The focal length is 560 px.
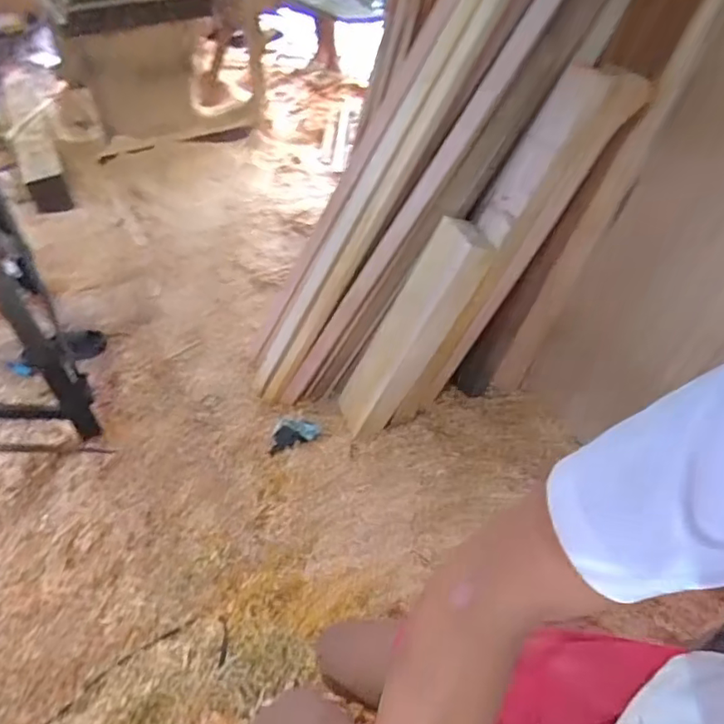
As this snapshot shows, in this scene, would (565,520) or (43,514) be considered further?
(43,514)

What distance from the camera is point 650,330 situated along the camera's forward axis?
1.464 m

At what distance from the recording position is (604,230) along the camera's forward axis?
1.490 meters

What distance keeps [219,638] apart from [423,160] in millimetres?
1268

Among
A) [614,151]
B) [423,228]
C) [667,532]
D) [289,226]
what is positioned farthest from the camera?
[289,226]

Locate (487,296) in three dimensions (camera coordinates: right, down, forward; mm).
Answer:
(350, -182, 1558)

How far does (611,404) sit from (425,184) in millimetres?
823

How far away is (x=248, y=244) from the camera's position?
2.445 metres

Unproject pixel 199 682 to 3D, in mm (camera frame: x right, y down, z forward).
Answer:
(-299, 592, 1031)

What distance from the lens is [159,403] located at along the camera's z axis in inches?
69.65

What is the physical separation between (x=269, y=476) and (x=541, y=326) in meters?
0.913

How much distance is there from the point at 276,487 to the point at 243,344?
25.55 inches

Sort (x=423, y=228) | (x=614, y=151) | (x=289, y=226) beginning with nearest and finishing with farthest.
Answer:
1. (x=614, y=151)
2. (x=423, y=228)
3. (x=289, y=226)

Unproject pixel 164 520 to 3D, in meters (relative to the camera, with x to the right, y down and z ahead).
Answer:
(-0.515, 0.415, 1.461)

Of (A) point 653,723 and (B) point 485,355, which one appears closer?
(A) point 653,723

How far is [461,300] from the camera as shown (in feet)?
5.067

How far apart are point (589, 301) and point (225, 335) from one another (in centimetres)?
122.6

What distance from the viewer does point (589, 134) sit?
132.6 centimetres

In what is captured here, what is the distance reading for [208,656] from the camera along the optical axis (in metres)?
1.069

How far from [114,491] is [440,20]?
1.576m

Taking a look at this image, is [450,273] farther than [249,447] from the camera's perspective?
No

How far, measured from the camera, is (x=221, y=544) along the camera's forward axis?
1.374 m

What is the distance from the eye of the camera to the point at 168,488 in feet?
5.030
